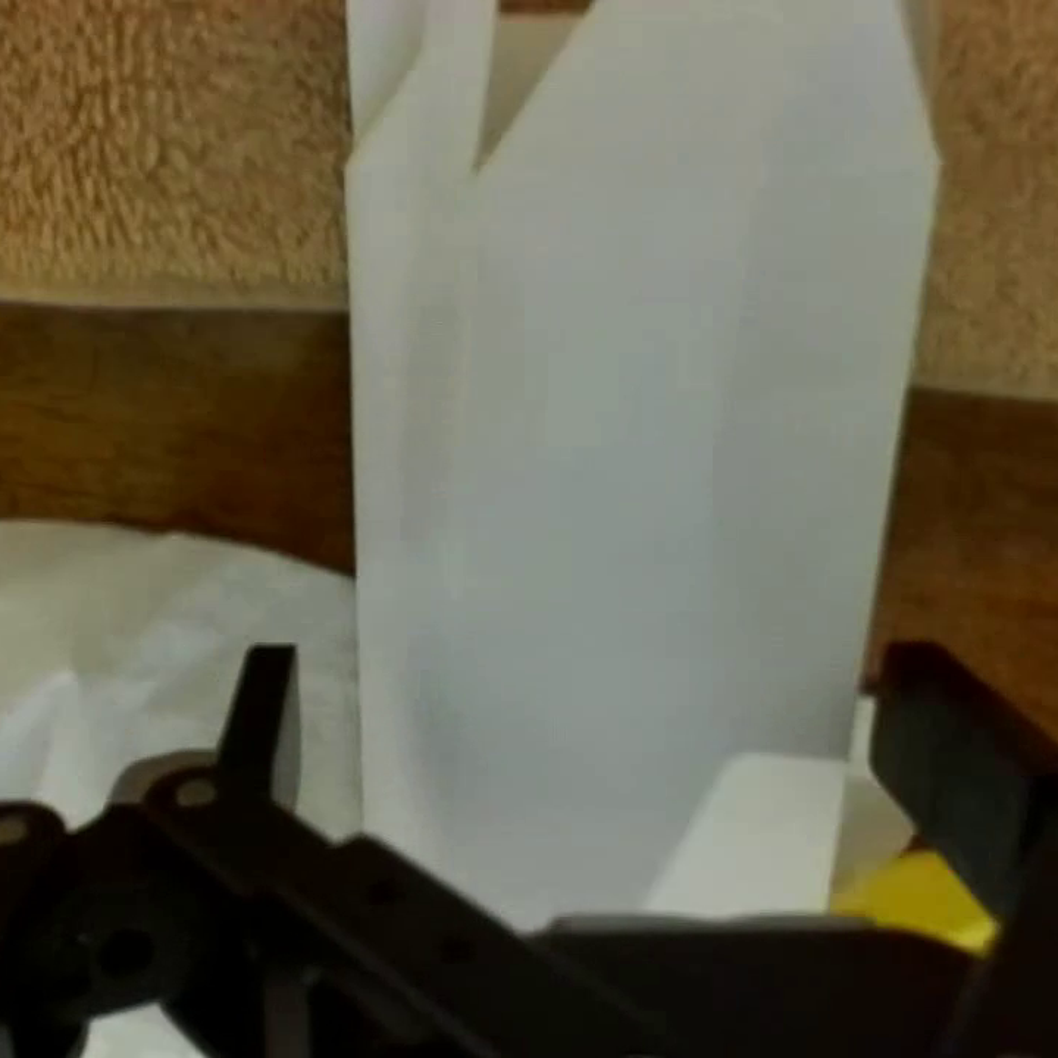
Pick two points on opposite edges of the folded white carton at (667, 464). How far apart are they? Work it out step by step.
Physical span ≈ 7.6 cm
Edge pixels: (354, 464), (897, 464)
Apparent span = 897 − 354 = 543 px
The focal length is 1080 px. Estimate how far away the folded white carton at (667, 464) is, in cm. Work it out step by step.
Distance from the camera = focal length × physical span ÷ apparent span = 1080 × 7.6 ÷ 543 = 15.1 cm
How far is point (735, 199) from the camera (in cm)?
13.8
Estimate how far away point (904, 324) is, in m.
0.14
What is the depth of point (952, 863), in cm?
13.8
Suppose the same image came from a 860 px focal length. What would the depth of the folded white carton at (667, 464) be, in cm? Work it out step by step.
Distance from the camera = focal length × physical span ÷ apparent span = 860 × 7.6 ÷ 543 = 12.0 cm
